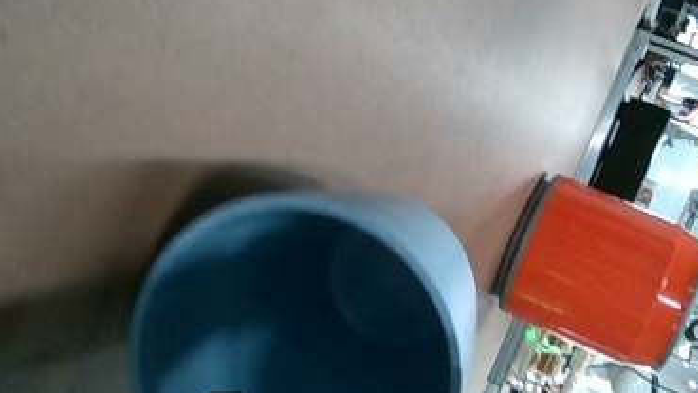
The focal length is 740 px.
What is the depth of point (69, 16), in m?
0.12
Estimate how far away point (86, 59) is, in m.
0.12
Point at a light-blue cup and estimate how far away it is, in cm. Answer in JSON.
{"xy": [319, 304], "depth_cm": 22.4}
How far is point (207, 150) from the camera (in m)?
0.17
